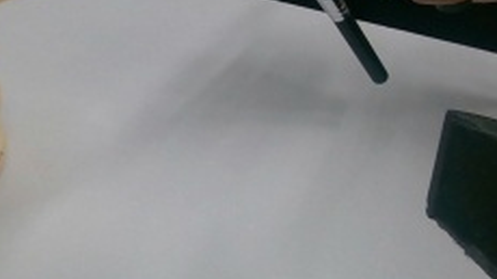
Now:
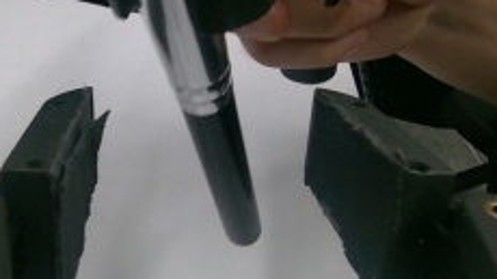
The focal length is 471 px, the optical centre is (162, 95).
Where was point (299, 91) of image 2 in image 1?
[456, 81]
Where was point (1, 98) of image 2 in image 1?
[210, 63]
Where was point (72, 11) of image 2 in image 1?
[253, 5]
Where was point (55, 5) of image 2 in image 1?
out of view
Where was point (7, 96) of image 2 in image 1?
[215, 62]
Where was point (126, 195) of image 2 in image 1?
[311, 136]
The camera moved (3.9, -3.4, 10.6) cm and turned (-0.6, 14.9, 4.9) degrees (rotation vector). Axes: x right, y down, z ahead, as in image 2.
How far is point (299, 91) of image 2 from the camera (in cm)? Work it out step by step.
Match in image 1: (456, 81)
Lens distortion: small
Corrected for the turn = (456, 81) rotated by (0.6, -14.9, -4.9) degrees = (305, 60)
Parallax in y = 60 - 91 = -31 px
Pixels from centre = 60 - 95 = -35 px
Depth = (focal length * move down - pixels from centre * move ahead) / parallax = (471 * (-3.4) - (-35) * 10.6) / (-31) = (-1601.4 - (-371)) / (-31) = -1230.4 / (-31) = 39.7 cm
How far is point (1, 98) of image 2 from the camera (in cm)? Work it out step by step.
Match in image 1: (210, 63)
Lens distortion: small
Corrected for the turn = (210, 63) rotated by (0.6, -14.9, -4.9) degrees = (84, 59)
Parallax in x = 84 - 1 = 83 px
Pixels from centre = 84 - 162 = -78 px
Depth = (focal length * move right - pixels from centre * move ahead) / parallax = (471 * 3.9 - (-78) * 10.6) / 83 = (1836.9 - (-826.8)) / 83 = 2663.7 / 83 = 32.1 cm
